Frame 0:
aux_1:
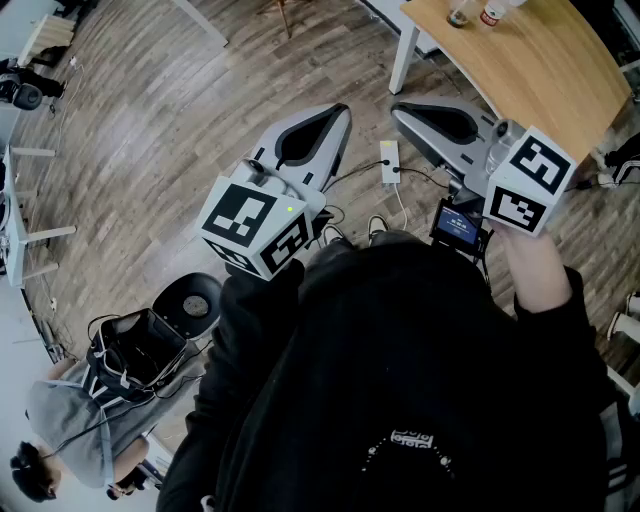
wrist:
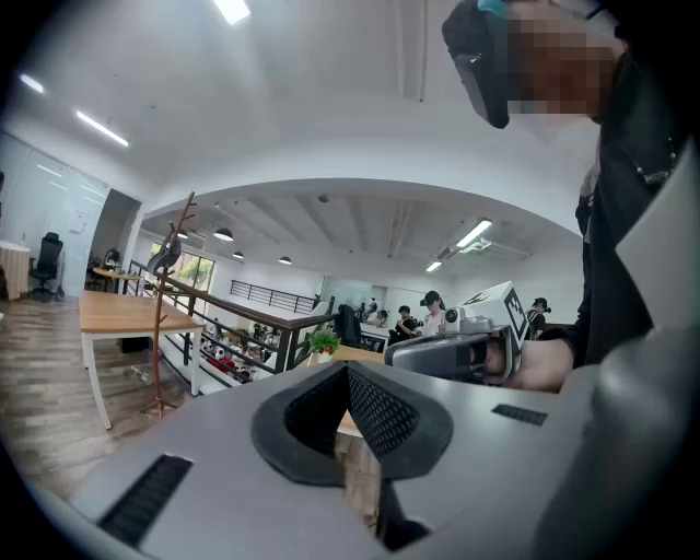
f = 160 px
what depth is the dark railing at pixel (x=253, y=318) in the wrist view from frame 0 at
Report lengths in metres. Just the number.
1.24

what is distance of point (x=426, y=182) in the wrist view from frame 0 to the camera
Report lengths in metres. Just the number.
1.07

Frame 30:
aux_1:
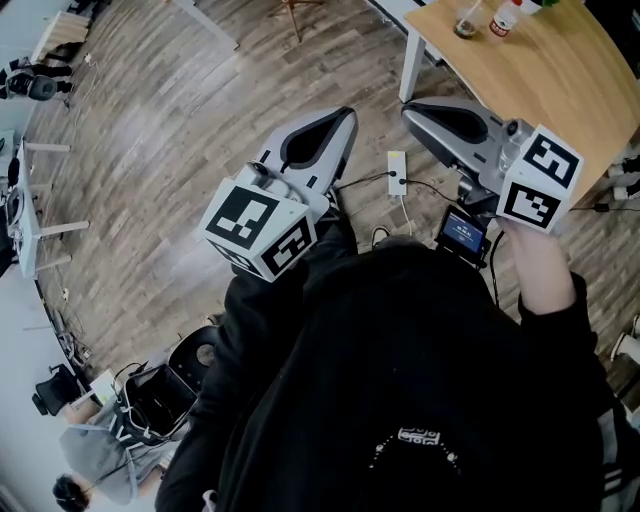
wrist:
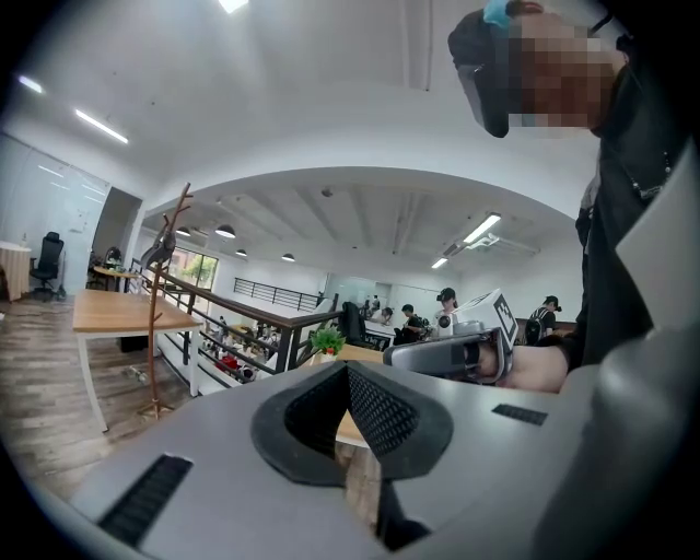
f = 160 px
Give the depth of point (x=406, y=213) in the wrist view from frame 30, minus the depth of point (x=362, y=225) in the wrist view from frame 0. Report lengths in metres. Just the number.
-1.22

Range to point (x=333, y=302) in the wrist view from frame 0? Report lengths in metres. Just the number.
6.89

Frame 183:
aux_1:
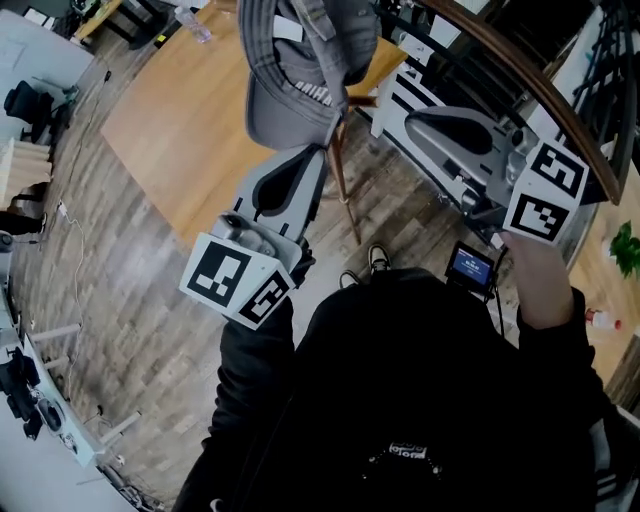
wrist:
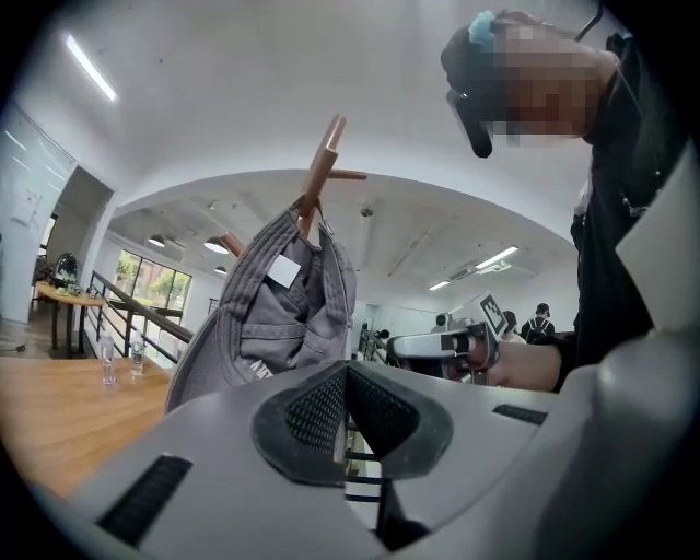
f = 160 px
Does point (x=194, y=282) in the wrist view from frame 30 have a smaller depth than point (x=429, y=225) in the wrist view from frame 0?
No

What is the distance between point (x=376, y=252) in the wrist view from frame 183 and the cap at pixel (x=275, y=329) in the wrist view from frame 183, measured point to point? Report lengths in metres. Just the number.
5.01

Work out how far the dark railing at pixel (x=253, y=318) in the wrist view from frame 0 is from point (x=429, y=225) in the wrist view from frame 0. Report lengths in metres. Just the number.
4.09

